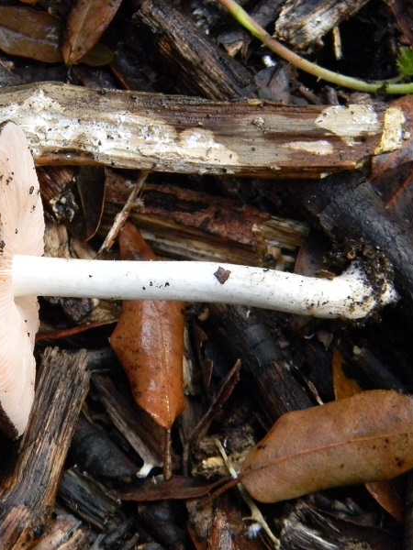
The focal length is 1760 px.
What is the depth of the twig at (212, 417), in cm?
47.2
